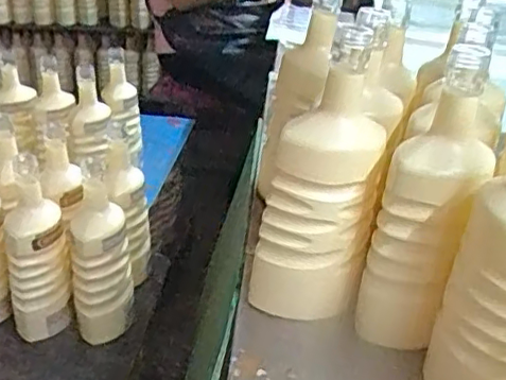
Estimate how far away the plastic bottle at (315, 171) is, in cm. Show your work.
Edge pixels: (355, 24), (296, 319)
Actual span ≈ 26.3 cm
Span in pixels = √((355 - 296)² + (319 - 24)²) = 301 px
Focal length ≈ 650 px
Distance = focal length × actual span / span in pixels = 650 × 26.3 / 301 = 56.8 cm
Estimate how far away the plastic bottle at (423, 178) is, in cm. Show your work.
Edge pixels: (487, 47), (373, 343)
Actual span ≈ 26.7 cm
Span in pixels = √((487 - 373)² + (343 - 47)²) = 317 px
Distance = focal length × actual span / span in pixels = 650 × 26.7 / 317 = 54.7 cm
